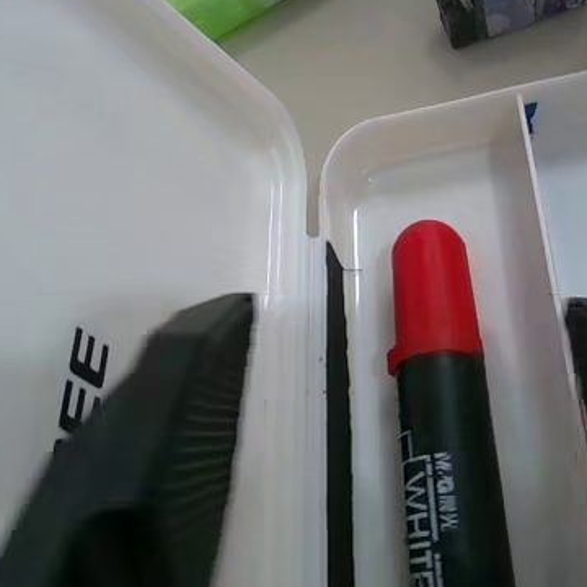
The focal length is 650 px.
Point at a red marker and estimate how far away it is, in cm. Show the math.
Pixel: (434, 351)
Edge pixels: (401, 446), (492, 438)
Size in the image = sqrt((492 - 401)^2 + (446 - 438)^2) = 91 px
Actual size: about 1.8 cm
Depth = focal length * actual size / size in the image = 650 * 1.8 / 91 = 12.9 cm
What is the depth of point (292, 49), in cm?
22.0
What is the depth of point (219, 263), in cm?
12.9
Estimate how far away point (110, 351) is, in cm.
9.7
